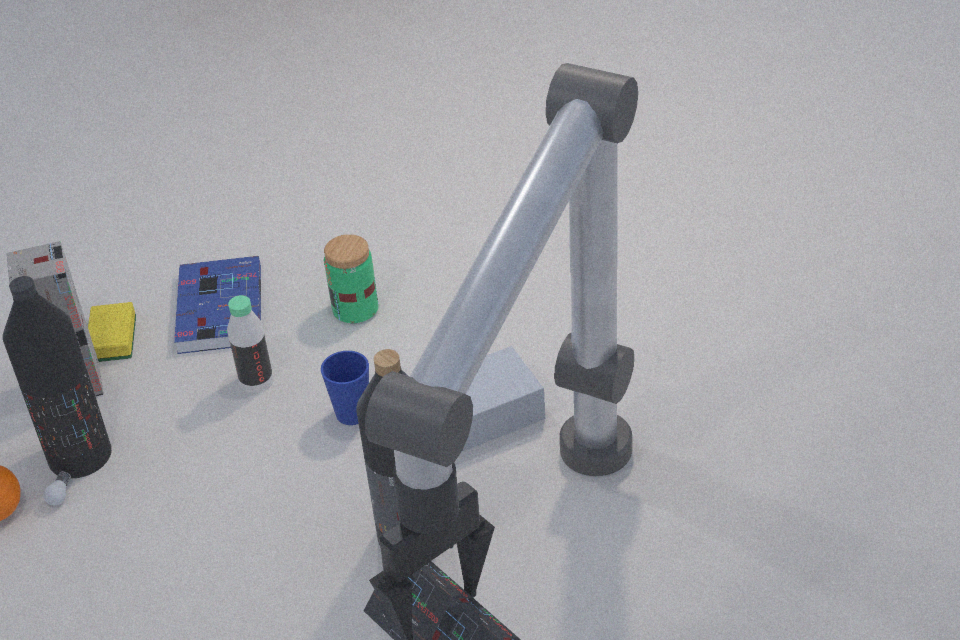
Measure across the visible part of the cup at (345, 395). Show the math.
Actual span: about 10.1 cm
Endpoints: (345, 351), (345, 424)
Span in pixels = 424 - 351 = 73 px
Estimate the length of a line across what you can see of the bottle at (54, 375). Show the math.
Actual span: about 8.6 cm
Endpoints: (20, 387), (85, 365)
Span in pixels = sqrt((85 - 20)^2 + (387 - 365)^2) = 69 px
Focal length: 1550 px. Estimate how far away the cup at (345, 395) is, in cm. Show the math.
Distance = focal length * actual span / span in pixels = 1550 * 10.1 / 73 = 214.5 cm
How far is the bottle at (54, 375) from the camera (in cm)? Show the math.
Distance = focal length * actual span / span in pixels = 1550 * 8.6 / 69 = 193.2 cm
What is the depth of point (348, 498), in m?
2.048
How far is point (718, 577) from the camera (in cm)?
191.3
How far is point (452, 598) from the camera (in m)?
1.687
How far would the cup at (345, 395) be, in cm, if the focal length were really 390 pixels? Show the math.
Distance = focal length * actual span / span in pixels = 390 * 10.1 / 73 = 54.0 cm
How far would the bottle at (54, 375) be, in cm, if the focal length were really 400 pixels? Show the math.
Distance = focal length * actual span / span in pixels = 400 * 8.6 / 69 = 49.9 cm
